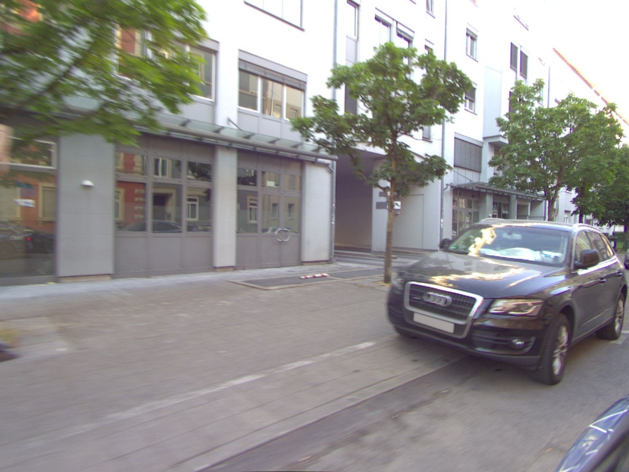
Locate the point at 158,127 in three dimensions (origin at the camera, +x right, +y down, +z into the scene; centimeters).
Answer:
(-182, -122, 444)

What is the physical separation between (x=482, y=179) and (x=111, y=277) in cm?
2077

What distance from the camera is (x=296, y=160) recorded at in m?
12.9

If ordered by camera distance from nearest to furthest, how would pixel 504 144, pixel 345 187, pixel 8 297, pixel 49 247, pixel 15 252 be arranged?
pixel 8 297
pixel 49 247
pixel 15 252
pixel 504 144
pixel 345 187

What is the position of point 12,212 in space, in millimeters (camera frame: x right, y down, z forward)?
(-6126, -463, 7508)

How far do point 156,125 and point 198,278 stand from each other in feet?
17.3

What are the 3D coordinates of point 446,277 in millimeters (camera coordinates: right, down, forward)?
(1420, 434, 4325)

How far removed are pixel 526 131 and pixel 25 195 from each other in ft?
60.0

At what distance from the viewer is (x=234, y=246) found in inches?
438

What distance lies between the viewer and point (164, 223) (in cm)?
978

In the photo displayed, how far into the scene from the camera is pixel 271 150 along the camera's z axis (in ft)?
38.4

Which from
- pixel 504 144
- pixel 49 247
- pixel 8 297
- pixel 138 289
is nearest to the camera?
pixel 8 297

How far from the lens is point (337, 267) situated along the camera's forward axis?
1250 centimetres

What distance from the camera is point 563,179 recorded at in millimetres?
19592

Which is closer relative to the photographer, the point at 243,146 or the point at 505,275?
the point at 505,275

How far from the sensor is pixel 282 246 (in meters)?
12.6

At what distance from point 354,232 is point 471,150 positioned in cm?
770

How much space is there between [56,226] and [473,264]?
26.8ft

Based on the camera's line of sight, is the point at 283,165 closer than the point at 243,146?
No

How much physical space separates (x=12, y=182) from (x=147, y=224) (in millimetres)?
3395

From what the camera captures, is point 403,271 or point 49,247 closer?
point 403,271

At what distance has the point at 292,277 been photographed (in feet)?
32.0

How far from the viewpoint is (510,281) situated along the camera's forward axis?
13.2 feet
